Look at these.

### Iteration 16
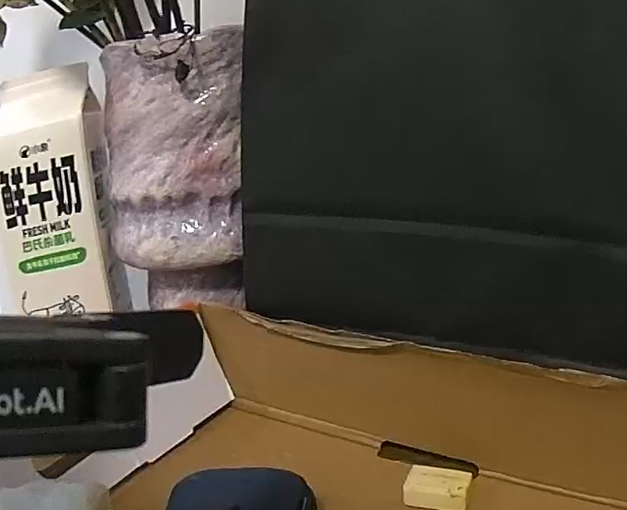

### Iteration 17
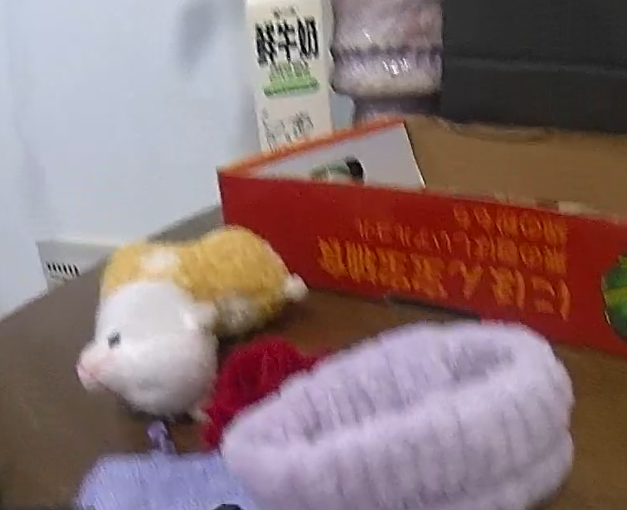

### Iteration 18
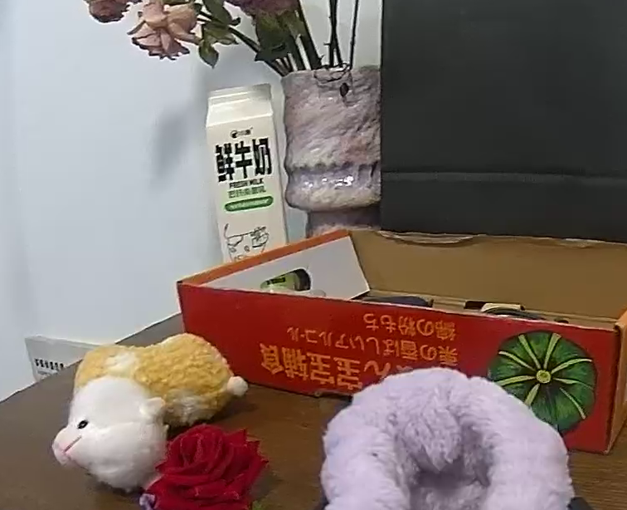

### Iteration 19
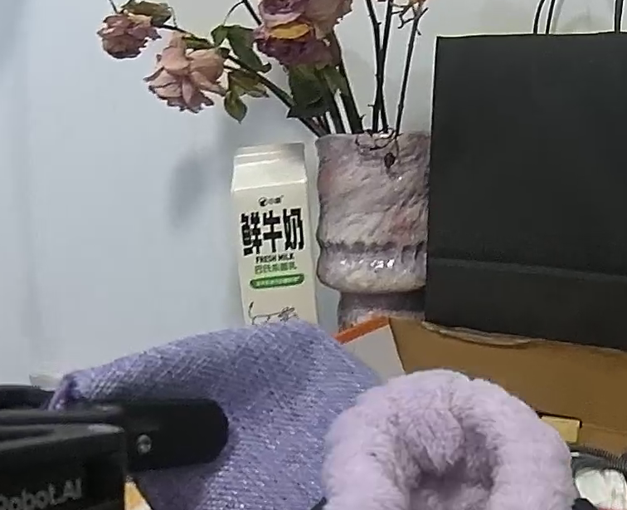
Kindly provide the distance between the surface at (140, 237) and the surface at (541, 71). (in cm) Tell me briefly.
roughly 66 cm
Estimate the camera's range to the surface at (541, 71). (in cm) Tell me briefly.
About 46 cm.
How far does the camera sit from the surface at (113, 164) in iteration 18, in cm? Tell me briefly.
Around 100 cm.
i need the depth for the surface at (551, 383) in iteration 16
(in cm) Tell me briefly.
Somewhere near 26 cm.
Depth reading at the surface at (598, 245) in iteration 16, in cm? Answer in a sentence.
It's 26 cm away.
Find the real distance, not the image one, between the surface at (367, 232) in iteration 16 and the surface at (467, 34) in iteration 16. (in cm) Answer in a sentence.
The distance is about 11 cm.
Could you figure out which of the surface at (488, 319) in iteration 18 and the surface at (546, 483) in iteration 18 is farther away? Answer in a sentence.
I'd go with the surface at (488, 319) in iteration 18.
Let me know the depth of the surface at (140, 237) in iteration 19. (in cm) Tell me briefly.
Roughly 94 cm.
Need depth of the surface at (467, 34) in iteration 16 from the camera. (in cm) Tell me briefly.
Around 28 cm.
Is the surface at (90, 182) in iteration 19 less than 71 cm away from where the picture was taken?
No
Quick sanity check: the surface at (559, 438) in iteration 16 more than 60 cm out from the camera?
No
